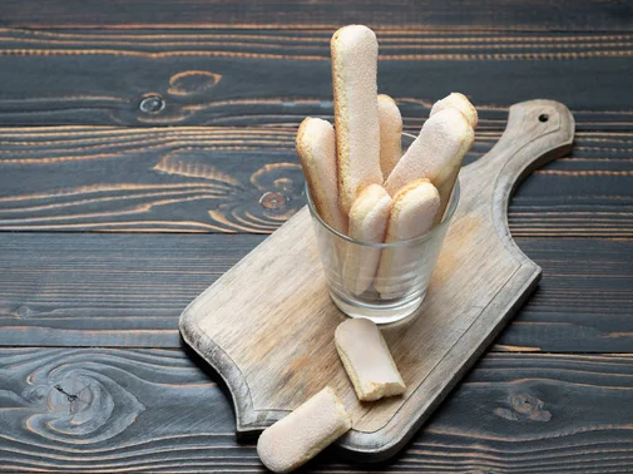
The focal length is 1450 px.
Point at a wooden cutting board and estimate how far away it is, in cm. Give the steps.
Pixel: (425, 349)
Endpoints: (230, 390), (572, 142)
Apparent span = sqrt((572 - 230)^2 + (390 - 142)^2) = 422 px
Real span ≈ 24.3 cm
Depth = focal length * real span / apparent span = 1450 * 24.3 / 422 = 83.5 cm
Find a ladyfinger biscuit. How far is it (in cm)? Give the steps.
Pixel: (355, 110)
Endpoints: (350, 208), (352, 25)
Apparent span = sqrt((352 - 350)^2 + (208 - 25)^2) = 183 px
Real span ≈ 9.5 cm
Depth = focal length * real span / apparent span = 1450 * 9.5 / 183 = 75.3 cm
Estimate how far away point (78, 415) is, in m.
0.821
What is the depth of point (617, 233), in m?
0.890
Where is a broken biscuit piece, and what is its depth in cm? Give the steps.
Pixel: (303, 433)
Endpoints: (263, 463), (342, 403)
Apparent span = sqrt((342 - 263)^2 + (463 - 403)^2) = 99 px
Real span ≈ 5.3 cm
Depth = focal length * real span / apparent span = 1450 * 5.3 / 99 = 77.6 cm
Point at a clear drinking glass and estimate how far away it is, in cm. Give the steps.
Pixel: (381, 267)
Endpoints: (329, 285), (441, 247)
Apparent span = sqrt((441 - 329)^2 + (285 - 247)^2) = 118 px
Real span ≈ 6.5 cm
Depth = focal length * real span / apparent span = 1450 * 6.5 / 118 = 79.9 cm
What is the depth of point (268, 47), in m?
1.013
